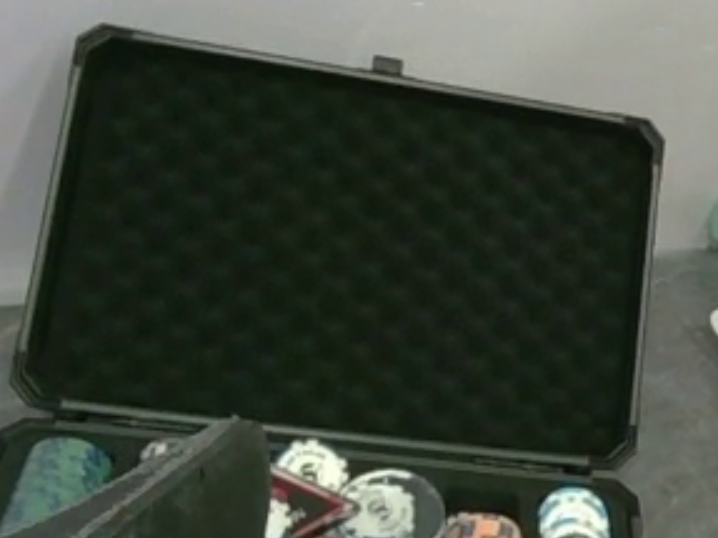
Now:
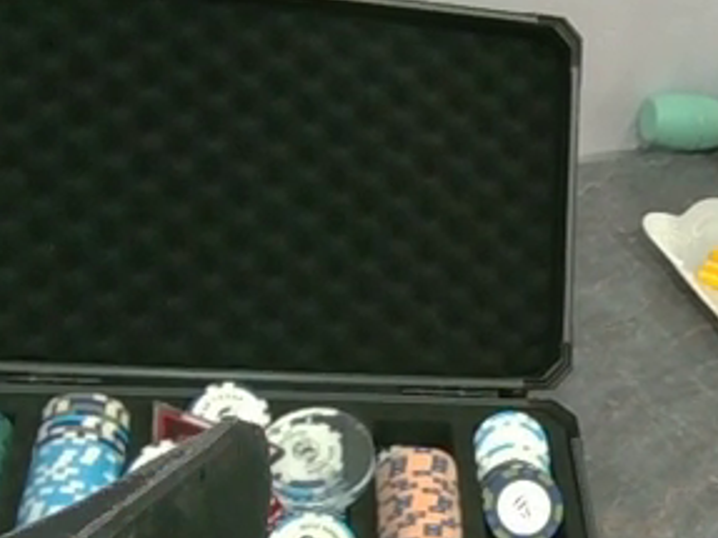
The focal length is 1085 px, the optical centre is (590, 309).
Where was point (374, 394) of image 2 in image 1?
[447, 461]
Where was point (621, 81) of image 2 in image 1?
[697, 182]
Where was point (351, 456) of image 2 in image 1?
[422, 518]
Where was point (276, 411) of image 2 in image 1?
[355, 470]
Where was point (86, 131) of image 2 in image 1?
[203, 198]
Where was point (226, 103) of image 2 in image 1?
[331, 181]
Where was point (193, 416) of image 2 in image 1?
[279, 469]
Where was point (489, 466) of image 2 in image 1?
out of view
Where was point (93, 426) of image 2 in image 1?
hidden
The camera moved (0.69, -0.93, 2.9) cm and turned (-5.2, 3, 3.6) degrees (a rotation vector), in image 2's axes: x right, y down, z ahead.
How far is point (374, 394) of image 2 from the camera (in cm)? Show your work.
Match in image 1: (447, 461)
Lens distortion: small
With the camera's turn undone = (447, 461) rotated by (5.2, -3, -3.6) degrees = (397, 373)
Disparity in x = 397 − 374 = 23 px
Pixels from centre = 397 − 590 = -193 px
Depth = (focal length × move right − pixels from centre × move ahead) / disparity = (1085 × 0.69 − (-193) × 2.9) / 23 = (748.65 − (-559.7)) / 23 = 1308.35 / 23 = 56.9 cm
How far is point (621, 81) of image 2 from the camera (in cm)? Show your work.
Match in image 1: (697, 182)
Lens distortion: small
With the camera's turn undone = (697, 182) rotated by (5.2, -3, -3.6) degrees = (630, 77)
Disparity in x = 630 − 621 = 9 px, too small to triangulate
Depth by eye ≈ 83.6 cm
